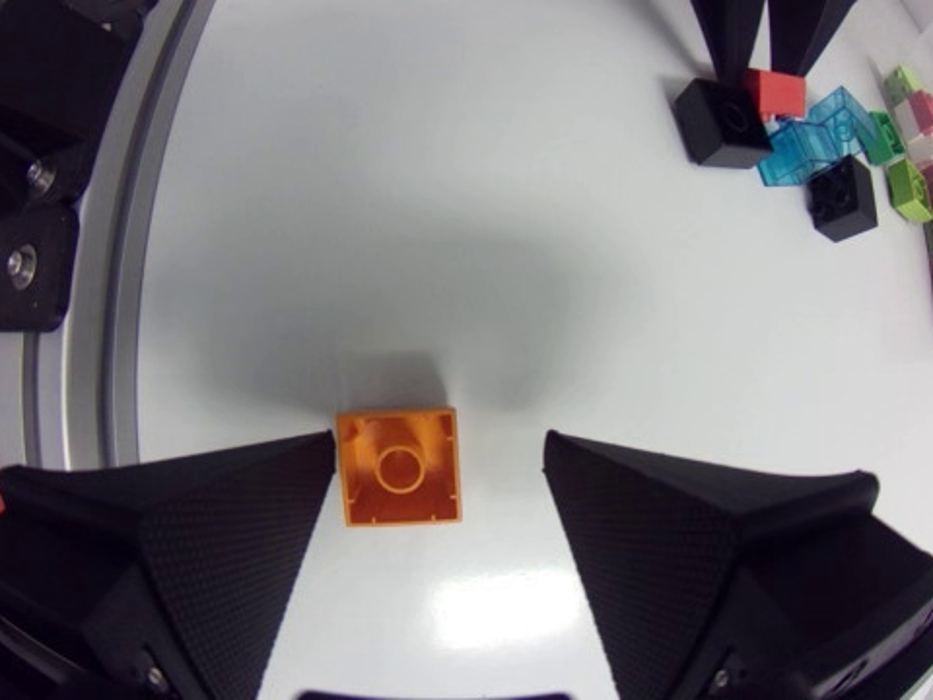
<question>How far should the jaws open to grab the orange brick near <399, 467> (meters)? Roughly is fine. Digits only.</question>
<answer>0.03</answer>
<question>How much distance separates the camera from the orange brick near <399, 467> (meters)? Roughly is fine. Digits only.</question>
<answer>0.11</answer>
